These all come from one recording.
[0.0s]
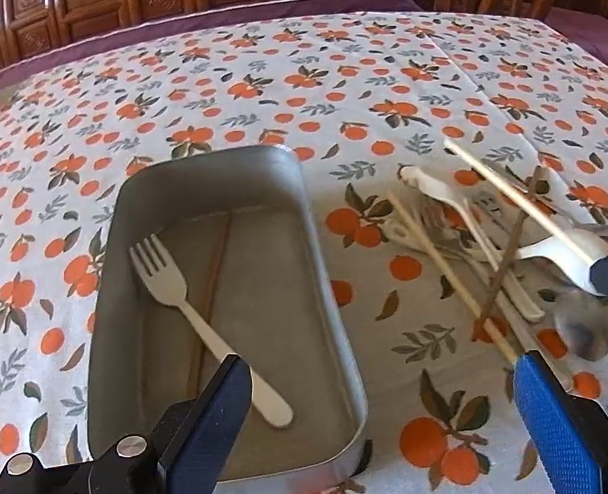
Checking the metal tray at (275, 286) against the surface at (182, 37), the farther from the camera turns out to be the surface at (182, 37).
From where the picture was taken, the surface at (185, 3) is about 113.9 cm away.
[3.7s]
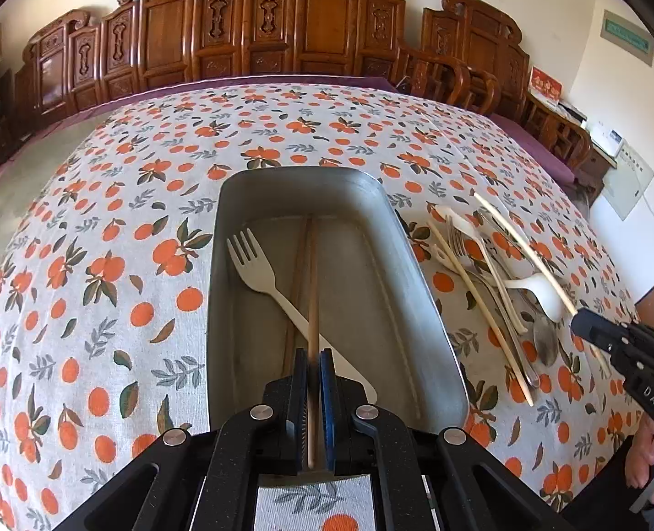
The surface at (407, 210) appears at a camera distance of 28.5 cm.
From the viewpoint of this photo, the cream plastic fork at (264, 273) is 20.1 cm away.
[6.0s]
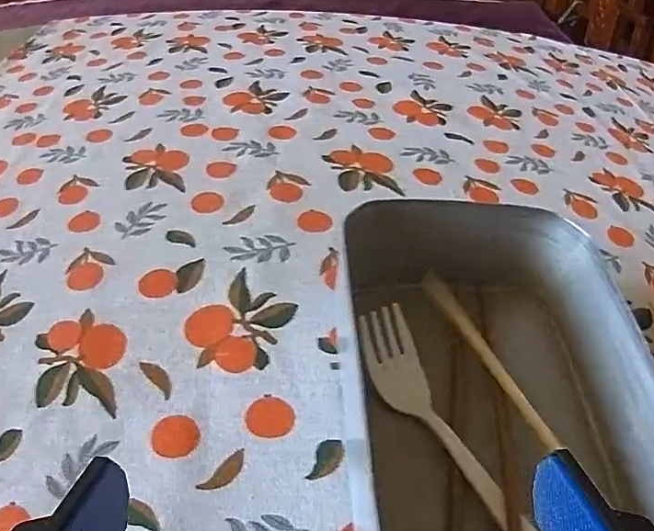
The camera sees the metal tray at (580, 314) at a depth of 25.8 cm.
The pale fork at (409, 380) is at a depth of 23.9 cm.
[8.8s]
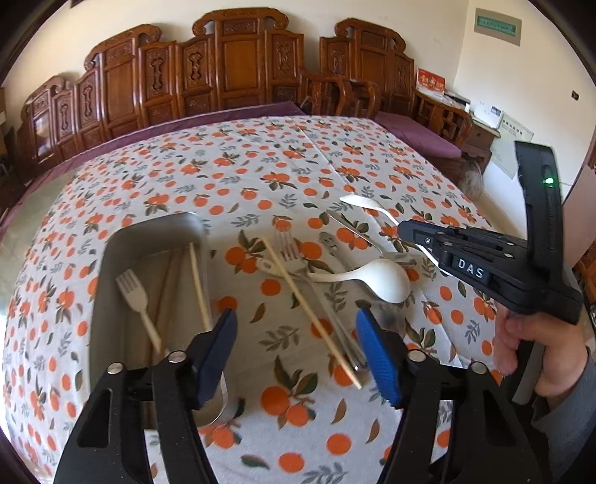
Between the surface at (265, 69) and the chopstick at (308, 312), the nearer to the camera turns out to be the chopstick at (308, 312).
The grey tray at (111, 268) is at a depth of 18.9 cm.
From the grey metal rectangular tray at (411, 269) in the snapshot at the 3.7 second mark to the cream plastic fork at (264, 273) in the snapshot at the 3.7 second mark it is 10.2 cm.
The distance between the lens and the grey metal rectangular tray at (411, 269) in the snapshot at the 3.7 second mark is 17.1 cm.
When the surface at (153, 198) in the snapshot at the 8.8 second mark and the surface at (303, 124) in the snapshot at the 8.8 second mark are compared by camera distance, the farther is the surface at (303, 124) in the snapshot at the 8.8 second mark.
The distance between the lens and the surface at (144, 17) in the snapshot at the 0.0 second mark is 114.6 cm.
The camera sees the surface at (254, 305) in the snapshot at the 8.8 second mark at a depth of 22.3 cm.
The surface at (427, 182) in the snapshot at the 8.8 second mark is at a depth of 41.8 cm.
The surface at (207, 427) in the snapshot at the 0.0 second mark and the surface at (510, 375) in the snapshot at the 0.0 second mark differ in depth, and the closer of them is the surface at (207, 427) in the snapshot at the 0.0 second mark.
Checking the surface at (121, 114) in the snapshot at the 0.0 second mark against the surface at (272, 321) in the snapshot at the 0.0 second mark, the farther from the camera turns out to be the surface at (121, 114) in the snapshot at the 0.0 second mark.
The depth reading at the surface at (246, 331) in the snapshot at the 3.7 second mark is 18.1 cm.
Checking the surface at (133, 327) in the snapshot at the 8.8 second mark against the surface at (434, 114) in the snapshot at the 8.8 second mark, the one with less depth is the surface at (133, 327) in the snapshot at the 8.8 second mark.
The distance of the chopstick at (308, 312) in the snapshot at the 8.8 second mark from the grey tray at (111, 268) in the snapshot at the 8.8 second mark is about 22.1 cm.
